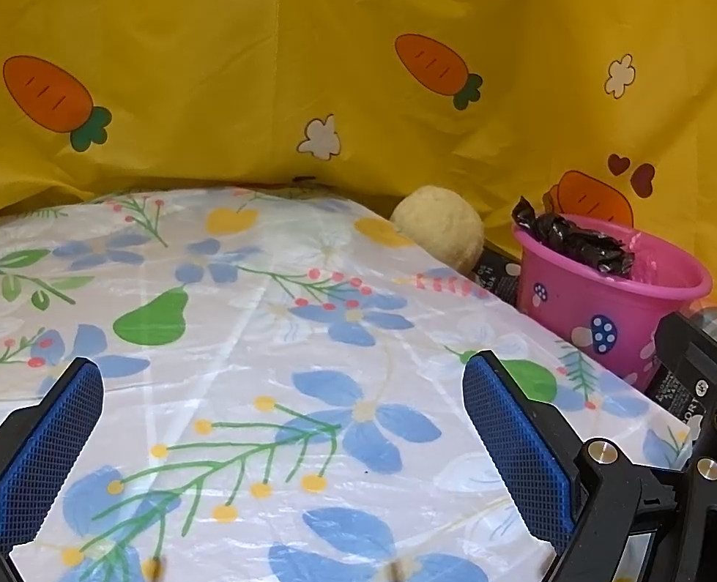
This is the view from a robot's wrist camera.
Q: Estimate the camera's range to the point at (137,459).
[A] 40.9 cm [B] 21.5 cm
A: [B]
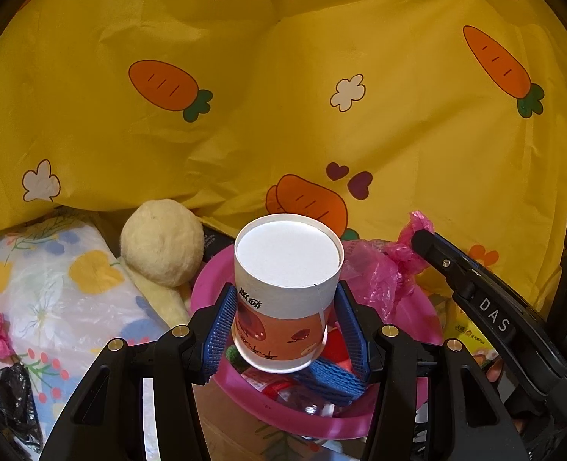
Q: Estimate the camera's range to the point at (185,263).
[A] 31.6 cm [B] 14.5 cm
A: [A]
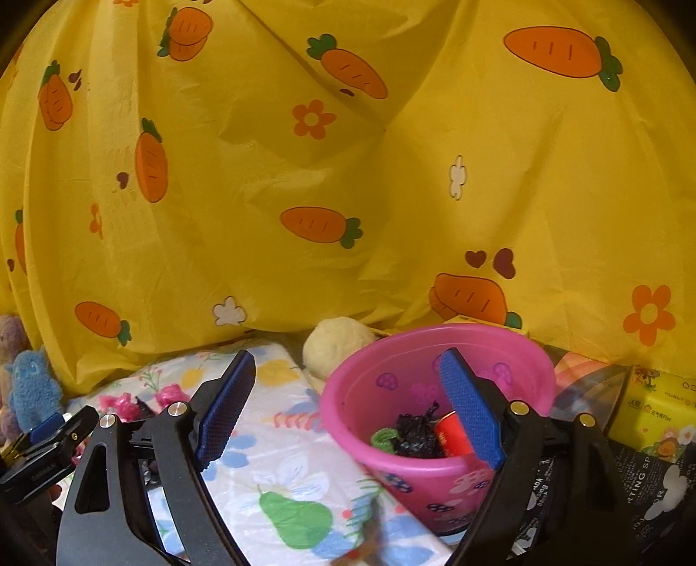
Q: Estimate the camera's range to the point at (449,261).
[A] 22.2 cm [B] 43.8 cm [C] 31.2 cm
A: [B]
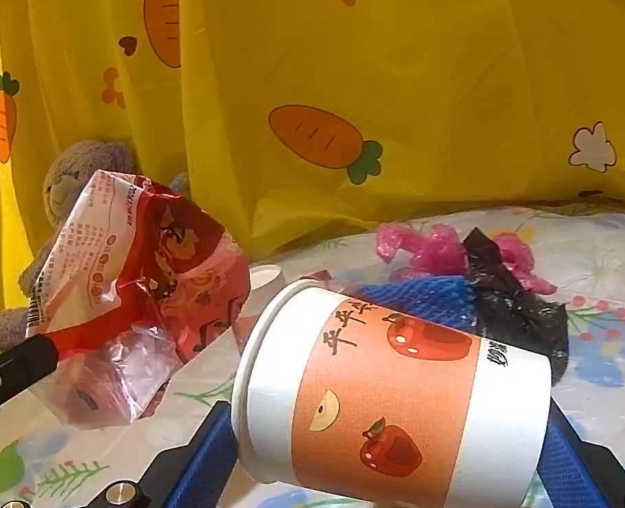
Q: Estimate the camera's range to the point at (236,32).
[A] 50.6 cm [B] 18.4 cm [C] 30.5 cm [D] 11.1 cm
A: [A]
